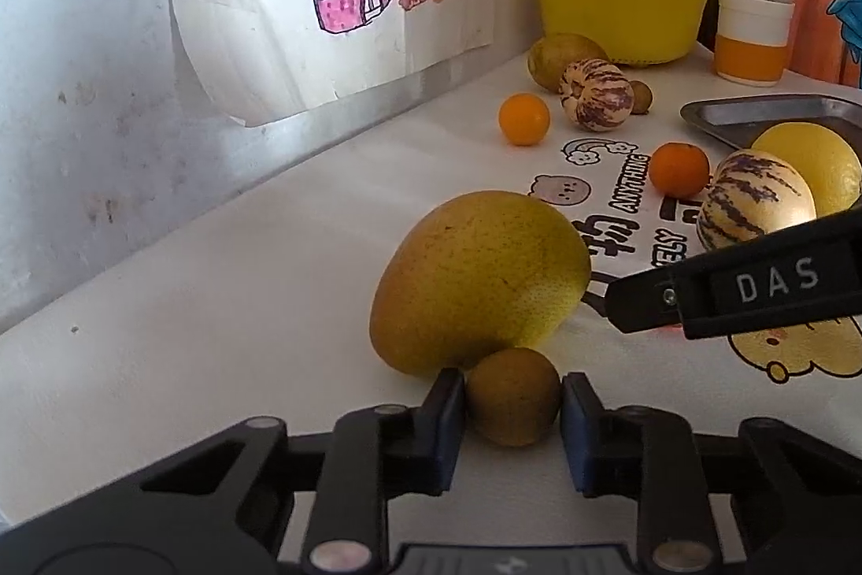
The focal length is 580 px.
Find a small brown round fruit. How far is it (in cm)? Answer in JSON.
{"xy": [513, 397], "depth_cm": 13.5}
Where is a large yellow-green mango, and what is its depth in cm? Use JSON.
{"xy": [480, 283], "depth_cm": 15.6}
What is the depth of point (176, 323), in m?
0.162
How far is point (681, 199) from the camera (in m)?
0.300
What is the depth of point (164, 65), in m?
0.206
